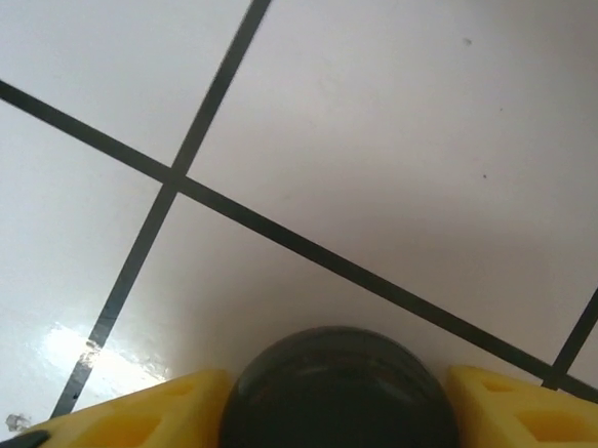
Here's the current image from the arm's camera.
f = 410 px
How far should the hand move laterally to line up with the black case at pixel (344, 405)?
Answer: Right 0.1 cm.
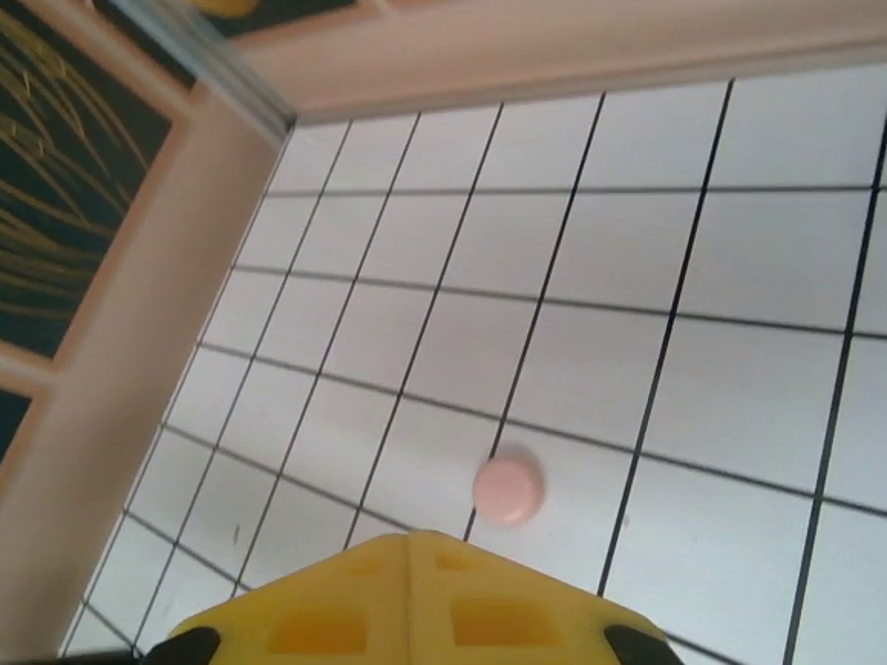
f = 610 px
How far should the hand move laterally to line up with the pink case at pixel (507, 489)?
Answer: Right 7.4 cm.
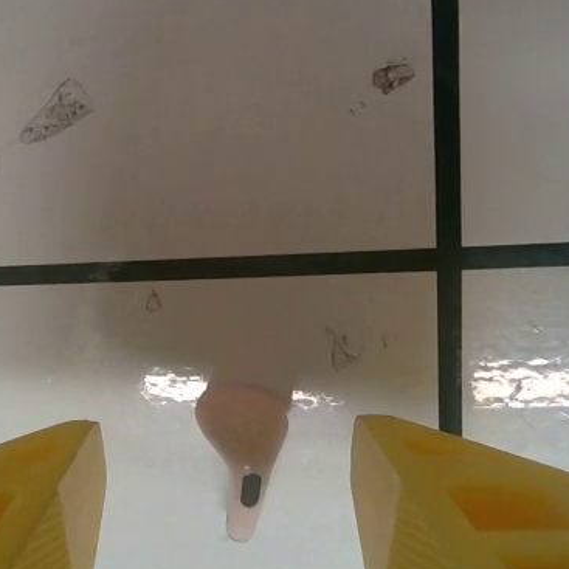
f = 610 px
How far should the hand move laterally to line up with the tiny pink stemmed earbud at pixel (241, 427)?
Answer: Right 0.3 cm.
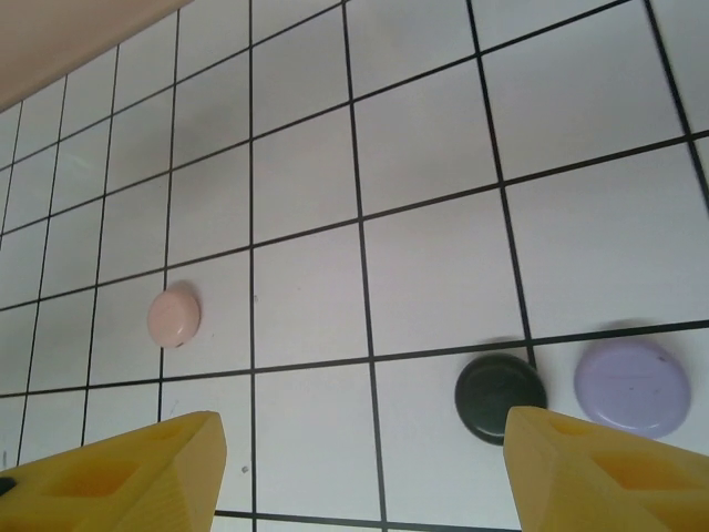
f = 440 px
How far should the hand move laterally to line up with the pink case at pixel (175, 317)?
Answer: Left 15.1 cm.
